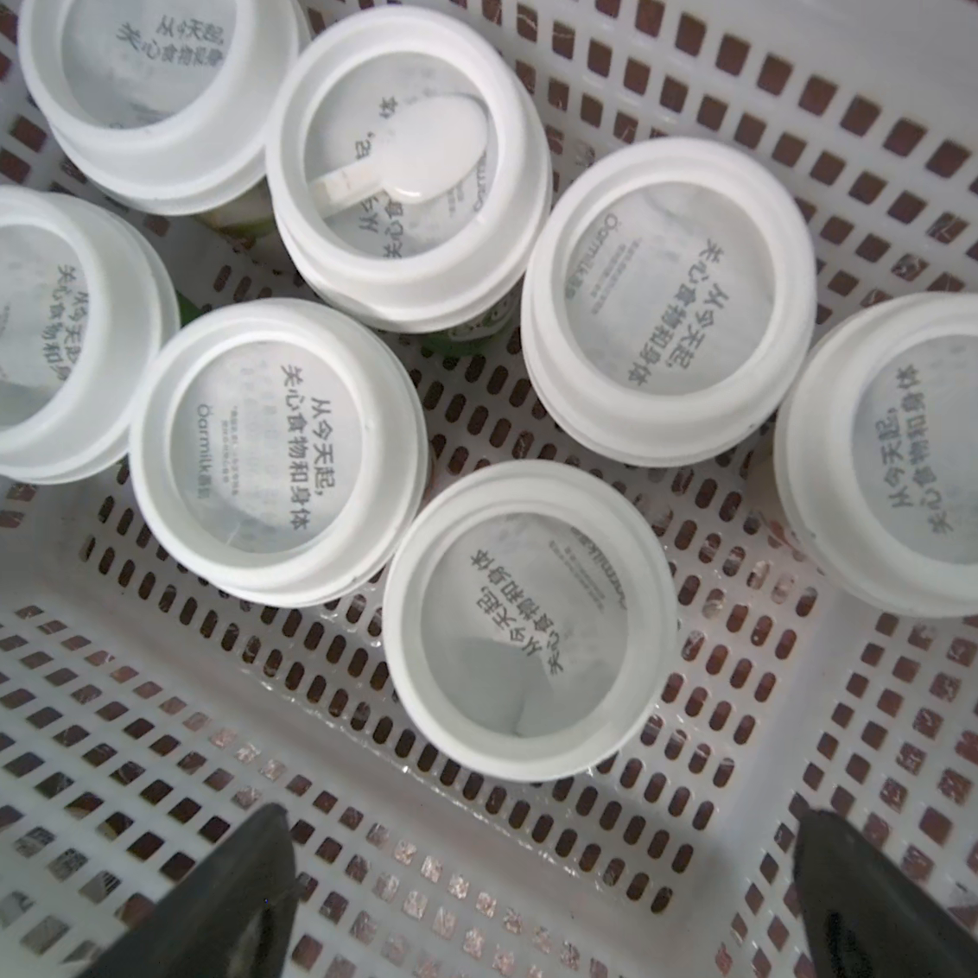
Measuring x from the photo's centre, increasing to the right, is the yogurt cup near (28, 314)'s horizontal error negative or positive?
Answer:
Negative
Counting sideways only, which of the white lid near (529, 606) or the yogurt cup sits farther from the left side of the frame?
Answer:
The white lid
